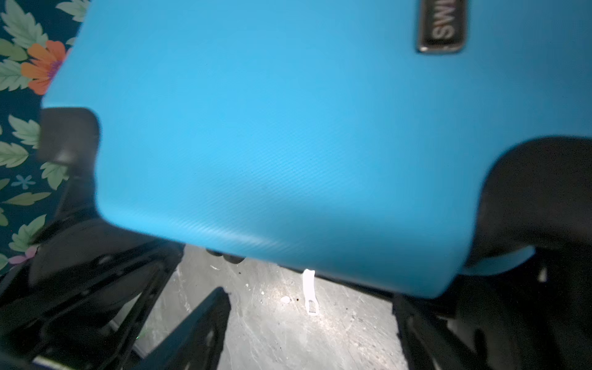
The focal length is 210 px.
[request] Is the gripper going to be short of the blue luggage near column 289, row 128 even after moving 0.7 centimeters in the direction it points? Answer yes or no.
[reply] yes
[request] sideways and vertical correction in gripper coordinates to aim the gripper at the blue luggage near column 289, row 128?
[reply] 0.6 centimeters to the left, 6.8 centimeters up
